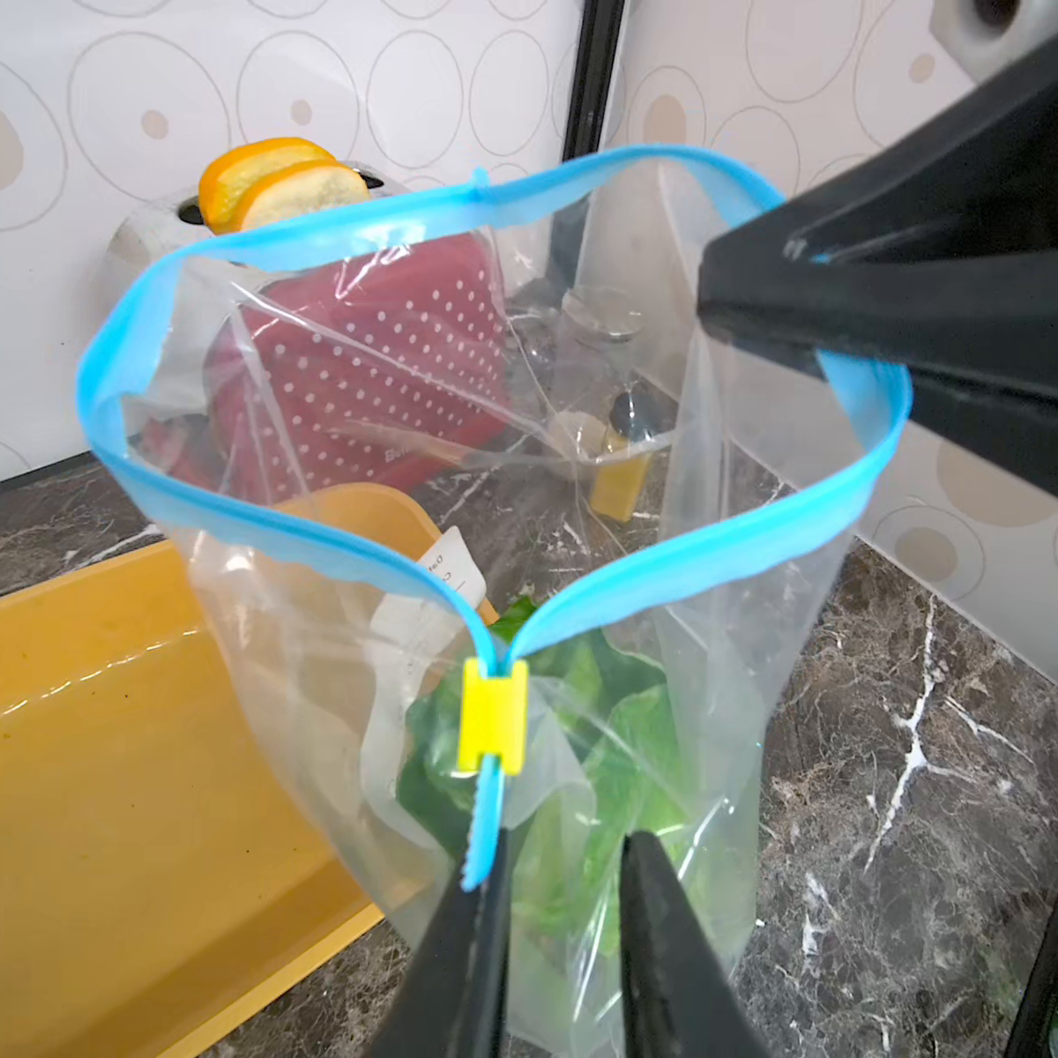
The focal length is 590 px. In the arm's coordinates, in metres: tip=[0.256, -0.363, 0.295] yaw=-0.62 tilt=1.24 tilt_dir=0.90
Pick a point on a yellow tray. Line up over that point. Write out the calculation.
Yellow tray: pixel (25, 861)
Spot straight below the gripper: (472, 1045)
Gap right in the image ~ -0.245 m
Gap up in the image ~ 0.067 m
Image right, in the arm's axes = (cos(yaw), sin(yaw)) = (cos(-0.62), sin(-0.62)) = (0.814, -0.581)
Image up, in the arm's axes = (-sin(yaw), cos(yaw)) = (0.581, 0.814)
Move = gap right * image right + gap up * image up = -0.245 * (0.814, -0.581) + 0.067 * (0.581, 0.814) = (-0.161, 0.197) m
Goal = tip + move = (0.256, -0.363) + (-0.161, 0.197) = (0.095, -0.166) m
Distance to move = sqrt((-0.161)**2 + 0.197**2) = 0.254 m
Lined up to begin with (within 0.02 m)? 0.254 >= 0.02, so no
